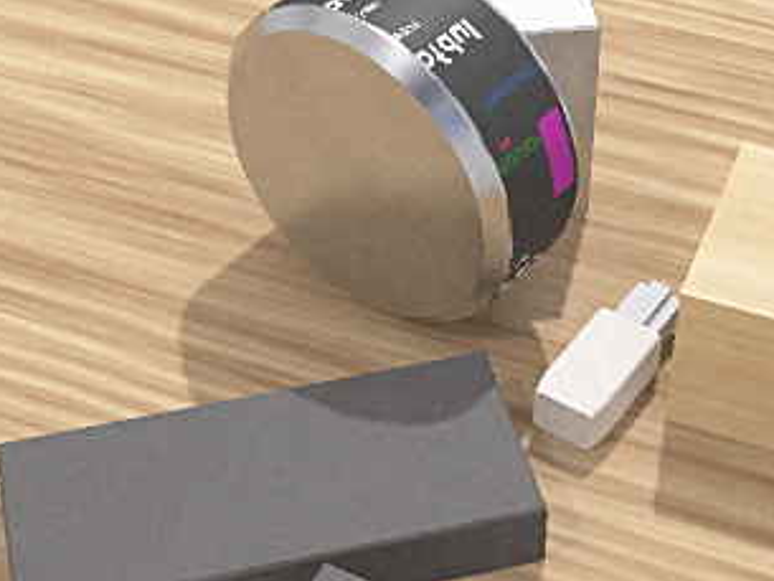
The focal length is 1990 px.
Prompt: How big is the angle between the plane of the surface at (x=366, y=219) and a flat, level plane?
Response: 90 deg

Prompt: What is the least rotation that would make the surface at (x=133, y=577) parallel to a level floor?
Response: 1 deg

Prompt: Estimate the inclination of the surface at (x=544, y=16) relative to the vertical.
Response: 89 deg

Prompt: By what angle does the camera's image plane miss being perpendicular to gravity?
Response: 45 deg

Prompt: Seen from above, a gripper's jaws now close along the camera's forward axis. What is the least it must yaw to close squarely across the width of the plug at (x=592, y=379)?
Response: 55 deg

